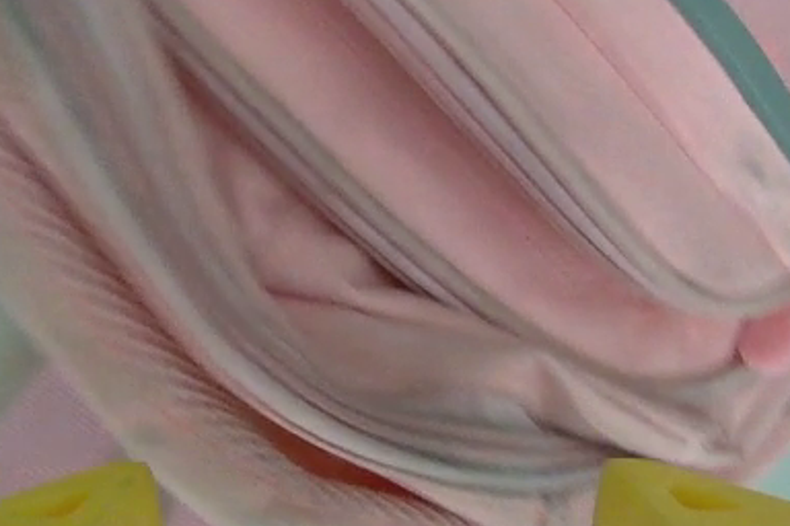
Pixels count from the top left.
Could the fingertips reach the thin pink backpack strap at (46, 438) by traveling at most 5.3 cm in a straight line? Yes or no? no
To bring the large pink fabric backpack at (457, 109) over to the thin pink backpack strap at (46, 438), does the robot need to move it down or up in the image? down
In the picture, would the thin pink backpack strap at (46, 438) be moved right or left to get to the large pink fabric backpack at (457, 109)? right
